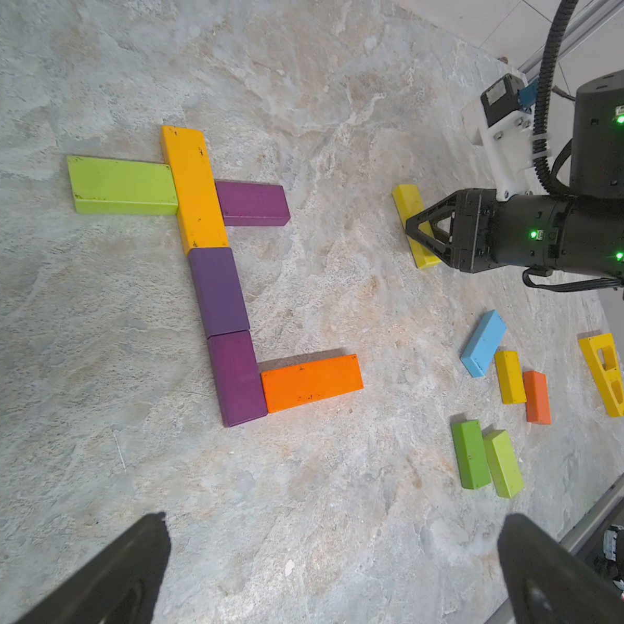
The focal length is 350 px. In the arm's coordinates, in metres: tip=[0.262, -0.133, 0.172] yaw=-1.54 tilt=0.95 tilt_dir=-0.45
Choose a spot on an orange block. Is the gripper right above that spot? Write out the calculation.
Orange block: at (300, 384)
Spot straight below the gripper: (203, 488)
Gap right in the picture: about 0.058 m
Gap up in the picture: about 0.065 m
Picture right, in the arm's axes = (cos(yaw), sin(yaw)) = (cos(-1.54), sin(-1.54)) = (0.031, -1.000)
Picture up, in the arm's axes = (-sin(yaw), cos(yaw)) = (1.000, 0.031)
Move = gap right * picture right + gap up * picture up = 0.058 * (0.031, -1.000) + 0.065 * (1.000, 0.031) = (0.067, -0.056) m
Goal = tip + move = (0.262, -0.133) + (0.067, -0.056) = (0.329, -0.189) m
Distance to move = sqrt(0.067^2 + (-0.056)^2) = 0.087 m
Lined up (within 0.02 m)? 0.087 >= 0.02, so no
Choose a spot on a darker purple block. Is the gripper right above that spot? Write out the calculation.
Darker purple block: at (255, 204)
Spot straight below the gripper: (203, 488)
Gap right in the picture: about 0.012 m
Gap up in the picture: about 0.195 m
Picture right, in the arm's axes = (cos(yaw), sin(yaw)) = (cos(-1.54), sin(-1.54)) = (0.031, -1.000)
Picture up, in the arm's axes = (-sin(yaw), cos(yaw)) = (1.000, 0.031)
Move = gap right * picture right + gap up * picture up = 0.012 * (0.031, -1.000) + 0.195 * (1.000, 0.031) = (0.195, -0.006) m
Goal = tip + move = (0.262, -0.133) + (0.195, -0.006) = (0.457, -0.139) m
Distance to move = sqrt(0.195^2 + (-0.006)^2) = 0.195 m
Lined up (within 0.02 m)? 0.195 >= 0.02, so no
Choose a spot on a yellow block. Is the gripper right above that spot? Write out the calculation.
Yellow block: at (185, 152)
Spot straight below the gripper: (203, 488)
Gap right in the picture: about -0.042 m
Gap up in the picture: about 0.214 m
Picture right, in the arm's axes = (cos(yaw), sin(yaw)) = (cos(-1.54), sin(-1.54)) = (0.031, -1.000)
Picture up, in the arm's axes = (-sin(yaw), cos(yaw)) = (1.000, 0.031)
Move = gap right * picture right + gap up * picture up = -0.042 * (0.031, -1.000) + 0.214 * (1.000, 0.031) = (0.213, 0.049) m
Goal = tip + move = (0.262, -0.133) + (0.213, 0.049) = (0.475, -0.084) m
Distance to move = sqrt(0.213^2 + 0.049^2) = 0.219 m
Lined up (within 0.02 m)? 0.219 >= 0.02, so no
